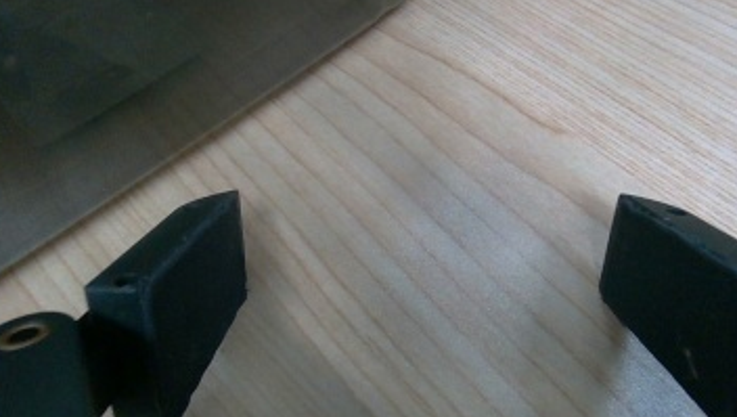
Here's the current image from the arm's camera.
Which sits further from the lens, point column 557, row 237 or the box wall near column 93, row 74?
point column 557, row 237
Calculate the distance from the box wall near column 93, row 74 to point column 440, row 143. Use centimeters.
approx. 7.8cm
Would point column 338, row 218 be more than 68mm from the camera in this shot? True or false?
true
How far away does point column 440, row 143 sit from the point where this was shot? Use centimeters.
approx. 11.8cm
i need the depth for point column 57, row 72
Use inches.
approx. 3.0in
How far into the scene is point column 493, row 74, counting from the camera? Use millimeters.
approx. 128mm
